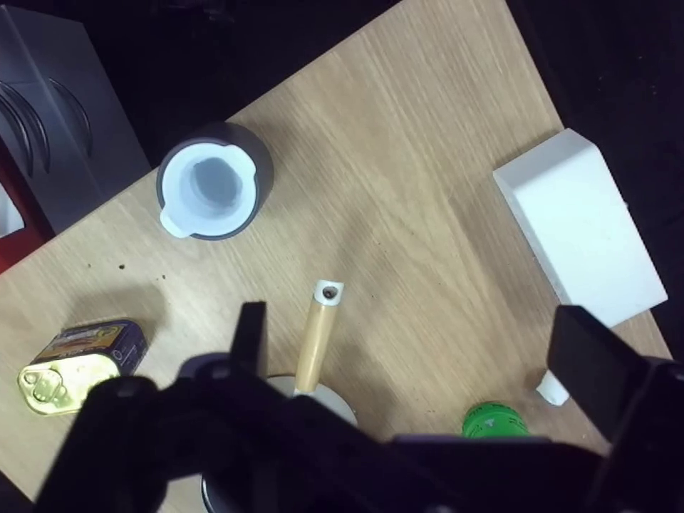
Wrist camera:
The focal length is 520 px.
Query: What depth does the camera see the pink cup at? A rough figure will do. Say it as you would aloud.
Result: pink cup not found
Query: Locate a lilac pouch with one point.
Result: no lilac pouch in this image
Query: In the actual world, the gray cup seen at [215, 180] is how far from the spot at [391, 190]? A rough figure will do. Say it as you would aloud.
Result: one hundred seventy-one millimetres
